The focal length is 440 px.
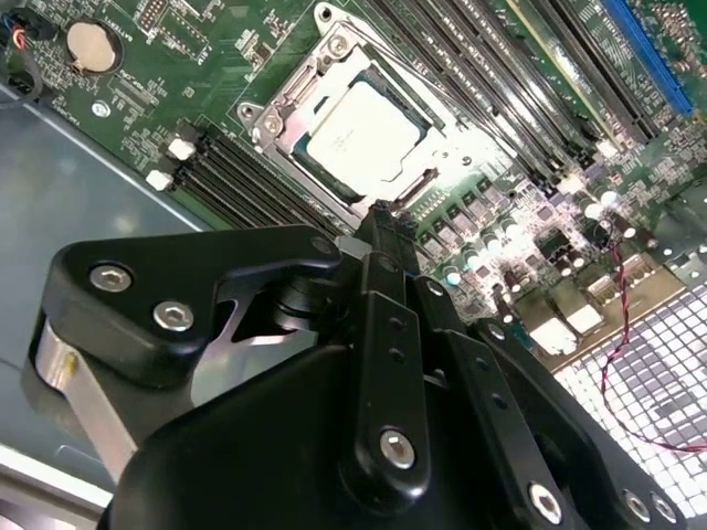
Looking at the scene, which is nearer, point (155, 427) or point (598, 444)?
point (155, 427)

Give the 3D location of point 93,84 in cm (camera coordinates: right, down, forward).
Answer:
(-12.0, -8.3, 20.1)

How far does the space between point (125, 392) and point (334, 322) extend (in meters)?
0.052

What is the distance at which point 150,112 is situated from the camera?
0.680 feet

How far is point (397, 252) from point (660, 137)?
0.166 meters

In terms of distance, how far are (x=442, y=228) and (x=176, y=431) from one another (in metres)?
0.193

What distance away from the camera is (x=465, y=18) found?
18.3cm

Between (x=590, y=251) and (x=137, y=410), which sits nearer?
(x=137, y=410)

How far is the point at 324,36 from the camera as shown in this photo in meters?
0.186

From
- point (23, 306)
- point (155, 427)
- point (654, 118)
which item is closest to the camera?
point (155, 427)

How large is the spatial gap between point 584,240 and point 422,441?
21.5cm

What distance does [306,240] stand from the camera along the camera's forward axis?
0.365ft

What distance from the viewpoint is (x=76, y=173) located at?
19.6 centimetres

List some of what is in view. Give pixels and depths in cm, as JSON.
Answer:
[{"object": "cpu cover", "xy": [296, 93], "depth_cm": 19.7}]

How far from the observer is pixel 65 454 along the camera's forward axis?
0.112 m

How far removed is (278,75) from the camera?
0.198 meters

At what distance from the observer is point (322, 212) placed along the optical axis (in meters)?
0.233

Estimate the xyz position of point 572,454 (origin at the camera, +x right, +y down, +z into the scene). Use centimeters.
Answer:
(4.5, 3.9, 8.9)
